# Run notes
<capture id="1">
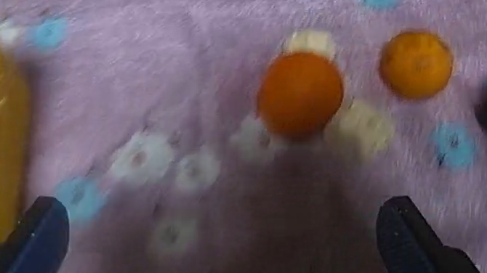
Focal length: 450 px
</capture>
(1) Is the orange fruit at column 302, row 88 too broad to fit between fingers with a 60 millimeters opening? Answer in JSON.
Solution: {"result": false}
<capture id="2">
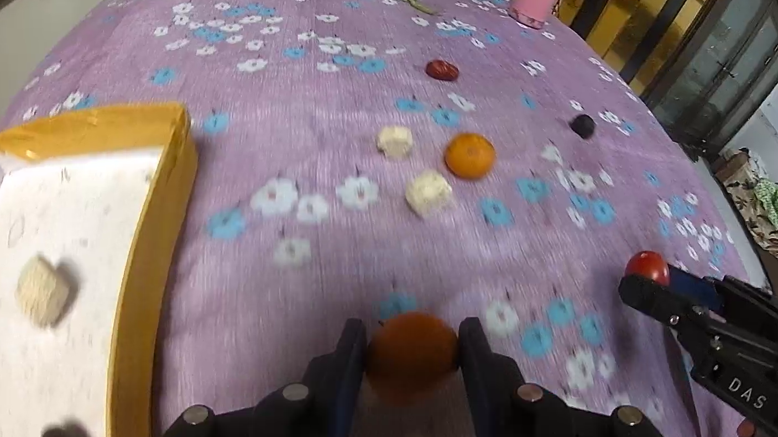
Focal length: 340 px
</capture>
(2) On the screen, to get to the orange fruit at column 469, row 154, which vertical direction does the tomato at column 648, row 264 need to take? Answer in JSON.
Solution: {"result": "up"}
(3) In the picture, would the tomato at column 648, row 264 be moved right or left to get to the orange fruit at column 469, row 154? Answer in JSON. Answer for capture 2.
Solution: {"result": "left"}
